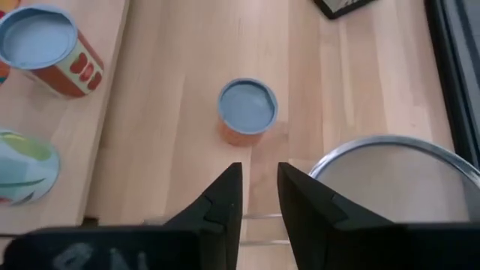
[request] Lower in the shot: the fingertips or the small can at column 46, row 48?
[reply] The fingertips.
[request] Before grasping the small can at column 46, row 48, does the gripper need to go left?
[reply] Yes.
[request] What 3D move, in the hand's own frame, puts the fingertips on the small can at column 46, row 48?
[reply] 7.0 inches to the left, 2.1 inches up, 4.9 inches forward.
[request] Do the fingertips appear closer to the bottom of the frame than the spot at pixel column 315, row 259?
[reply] No.
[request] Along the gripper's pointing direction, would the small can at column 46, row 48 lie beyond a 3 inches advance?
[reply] Yes.
